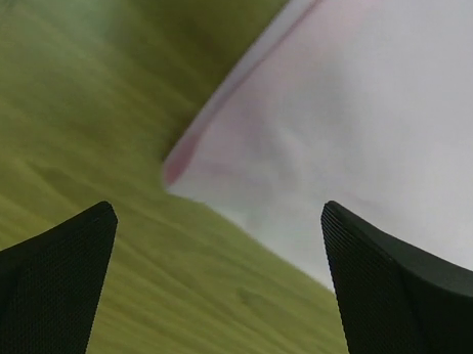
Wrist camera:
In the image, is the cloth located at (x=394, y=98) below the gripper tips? No.
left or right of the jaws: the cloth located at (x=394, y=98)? Right.
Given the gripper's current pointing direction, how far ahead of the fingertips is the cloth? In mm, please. Approximately 43 millimeters.
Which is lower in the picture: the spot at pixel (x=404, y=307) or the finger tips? The spot at pixel (x=404, y=307).
